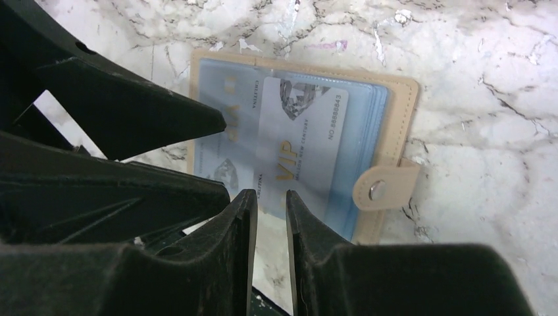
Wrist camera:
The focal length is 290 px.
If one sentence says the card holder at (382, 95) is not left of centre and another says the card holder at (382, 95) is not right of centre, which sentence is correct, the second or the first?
the first
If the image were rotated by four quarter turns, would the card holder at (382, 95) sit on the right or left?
right
